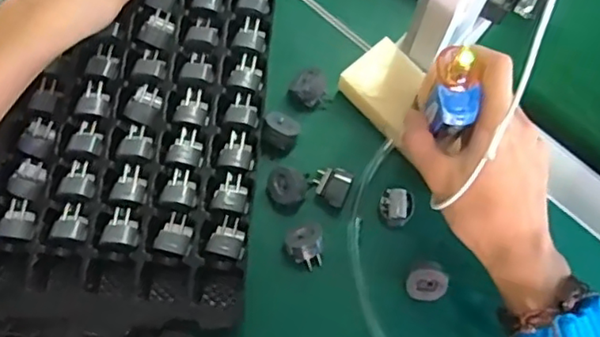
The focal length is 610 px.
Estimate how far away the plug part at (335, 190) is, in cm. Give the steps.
Edges: (343, 169), (329, 205)
Physical size: about 2.9 cm
Size in pixels = sqrt((343 - 329)^2 + (205 - 169)^2) = 39 px
Depth = focal length * physical size / size in pixels = 610 * 2.9 / 39 = 45.4 cm
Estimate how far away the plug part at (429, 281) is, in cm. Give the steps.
Edges: (405, 282), (449, 282)
Physical size: about 3.1 cm
Size in pixels = 449 - 405 = 44 px
Depth = focal length * physical size / size in pixels = 610 * 3.1 / 44 = 43.0 cm
